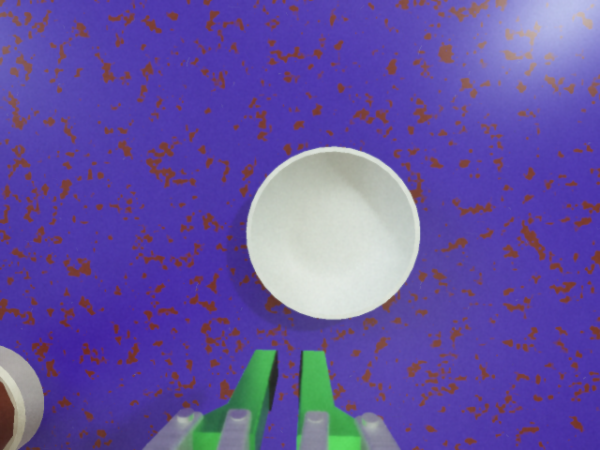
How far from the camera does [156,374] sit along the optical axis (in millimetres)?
262

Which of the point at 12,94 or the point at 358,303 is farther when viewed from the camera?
the point at 12,94

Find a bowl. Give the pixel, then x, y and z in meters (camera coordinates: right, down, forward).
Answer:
[333,232], at (0.024, 0.006, 0.244)

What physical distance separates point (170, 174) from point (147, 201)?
1.03 inches

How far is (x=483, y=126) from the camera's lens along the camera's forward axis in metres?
0.24

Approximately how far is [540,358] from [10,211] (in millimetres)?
406

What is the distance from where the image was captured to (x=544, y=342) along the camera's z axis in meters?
0.24

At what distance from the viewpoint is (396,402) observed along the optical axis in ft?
0.83

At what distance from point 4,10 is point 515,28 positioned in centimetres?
36.6

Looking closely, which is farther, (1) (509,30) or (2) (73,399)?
(2) (73,399)

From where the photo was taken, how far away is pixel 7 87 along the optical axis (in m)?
0.26

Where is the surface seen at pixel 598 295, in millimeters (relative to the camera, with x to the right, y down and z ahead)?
(208, 49, 239)

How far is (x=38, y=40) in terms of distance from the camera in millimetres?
254

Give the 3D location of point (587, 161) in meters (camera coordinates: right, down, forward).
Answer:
(0.196, -0.043, 0.235)

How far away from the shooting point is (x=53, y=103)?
0.839 feet

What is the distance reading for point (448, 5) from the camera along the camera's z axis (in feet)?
0.77

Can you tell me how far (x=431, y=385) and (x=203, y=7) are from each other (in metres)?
0.32
